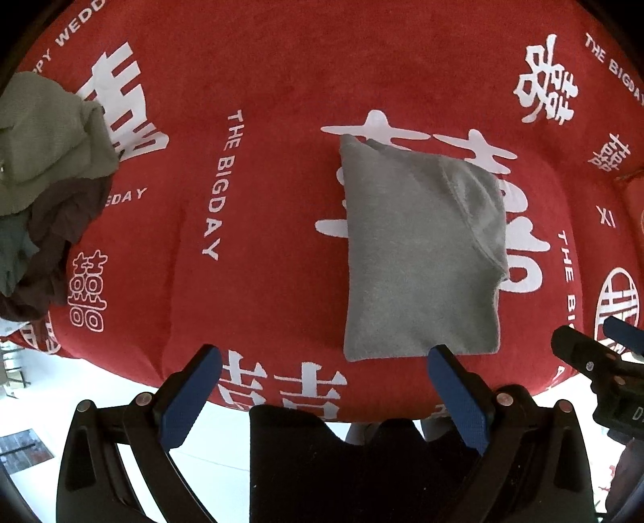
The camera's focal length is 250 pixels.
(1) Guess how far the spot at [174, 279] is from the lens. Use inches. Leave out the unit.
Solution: 14.0
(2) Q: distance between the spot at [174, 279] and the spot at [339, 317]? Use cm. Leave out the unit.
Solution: 27.1
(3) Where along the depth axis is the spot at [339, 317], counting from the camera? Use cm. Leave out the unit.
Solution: 30.4
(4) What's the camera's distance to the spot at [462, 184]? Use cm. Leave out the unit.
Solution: 27.1
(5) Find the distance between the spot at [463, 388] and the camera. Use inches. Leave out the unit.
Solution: 2.9
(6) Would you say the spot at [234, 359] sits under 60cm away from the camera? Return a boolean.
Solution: True
